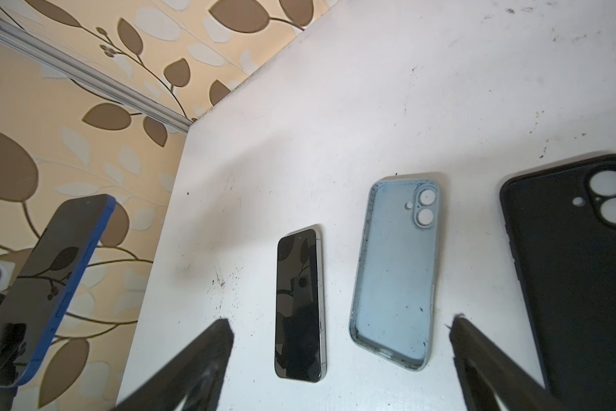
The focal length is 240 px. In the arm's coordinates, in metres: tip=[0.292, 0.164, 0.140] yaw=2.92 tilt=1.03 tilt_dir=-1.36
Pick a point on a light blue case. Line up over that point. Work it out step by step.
Light blue case: pixel (392, 271)
Where the gripper would land: (430, 322)
Error right in the image: about -0.028 m
Error up in the image: about 0.040 m
Image right, in the arm's axes = (cos(yaw), sin(yaw)) = (cos(2.92), sin(2.92)) = (-0.976, 0.220)
Image up, in the arm's axes = (-sin(yaw), cos(yaw)) = (-0.220, -0.976)
Move = error right * image right + error up * image up = -0.028 * (-0.976, 0.220) + 0.040 * (-0.220, -0.976) = (0.019, -0.045) m
Goal = tip + move = (0.292, 0.164) + (0.019, -0.045) = (0.311, 0.119) m
Distance to move = sqrt(0.019^2 + (-0.045)^2) = 0.049 m
Lined up already (within 0.02 m)? 0.049 >= 0.02, so no
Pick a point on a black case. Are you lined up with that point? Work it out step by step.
Black case: pixel (584, 285)
Where the gripper would land: (430, 322)
Error right in the image: about 0.098 m
Error up in the image: about 0.020 m
Image right, in the arm's axes = (cos(yaw), sin(yaw)) = (cos(2.92), sin(2.92)) = (-0.976, 0.220)
Image up, in the arm's axes = (-sin(yaw), cos(yaw)) = (-0.220, -0.976)
Move = error right * image right + error up * image up = 0.098 * (-0.976, 0.220) + 0.020 * (-0.220, -0.976) = (-0.100, 0.002) m
Goal = tip + move = (0.292, 0.164) + (-0.100, 0.002) = (0.192, 0.166) m
Distance to move = sqrt((-0.100)^2 + 0.002^2) = 0.100 m
Lined up (within 0.02 m)? 0.100 >= 0.02, so no
